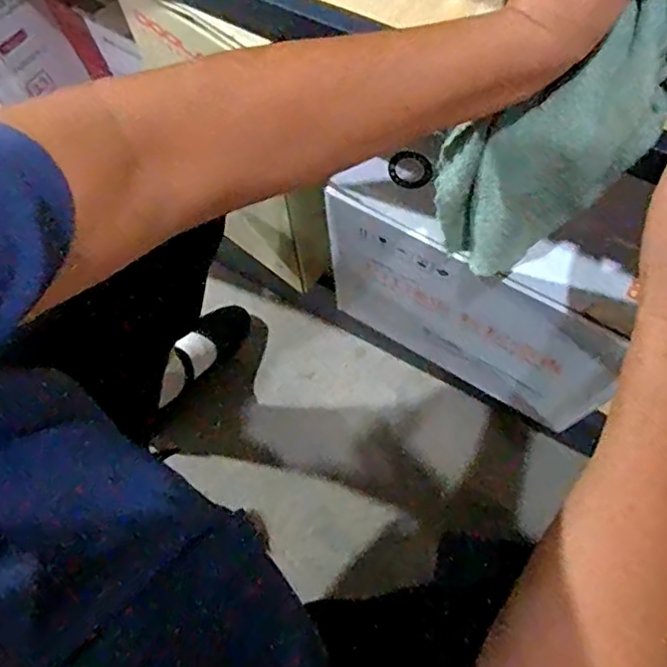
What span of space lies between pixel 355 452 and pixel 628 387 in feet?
2.000

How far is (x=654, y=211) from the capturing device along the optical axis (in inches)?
12.17

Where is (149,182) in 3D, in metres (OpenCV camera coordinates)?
(-0.089, -0.074, 0.277)

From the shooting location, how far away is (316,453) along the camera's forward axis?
896 mm

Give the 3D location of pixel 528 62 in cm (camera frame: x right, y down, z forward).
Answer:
(10.3, -14.4, 28.6)

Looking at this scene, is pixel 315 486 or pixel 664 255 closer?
pixel 664 255

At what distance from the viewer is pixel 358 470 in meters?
0.883

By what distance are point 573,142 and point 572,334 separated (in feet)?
0.802

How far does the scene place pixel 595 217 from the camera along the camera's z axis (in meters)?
0.495

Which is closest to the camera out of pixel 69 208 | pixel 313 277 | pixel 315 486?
pixel 69 208

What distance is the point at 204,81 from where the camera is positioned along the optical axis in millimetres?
274

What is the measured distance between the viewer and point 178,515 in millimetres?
338

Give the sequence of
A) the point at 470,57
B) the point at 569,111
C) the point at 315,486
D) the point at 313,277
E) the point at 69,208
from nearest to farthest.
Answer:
1. the point at 69,208
2. the point at 470,57
3. the point at 569,111
4. the point at 313,277
5. the point at 315,486

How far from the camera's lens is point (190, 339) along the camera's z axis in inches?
35.12

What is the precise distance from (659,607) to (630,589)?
1.6 centimetres

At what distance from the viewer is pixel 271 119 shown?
0.284 m

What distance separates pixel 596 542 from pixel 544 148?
8.59 inches

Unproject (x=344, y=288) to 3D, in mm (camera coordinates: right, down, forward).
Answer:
(15, -59, 722)

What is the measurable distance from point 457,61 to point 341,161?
8.3 centimetres

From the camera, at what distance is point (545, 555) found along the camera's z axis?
1.061 feet

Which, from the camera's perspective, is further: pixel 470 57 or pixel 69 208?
pixel 470 57

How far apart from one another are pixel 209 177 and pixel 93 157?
0.055 m
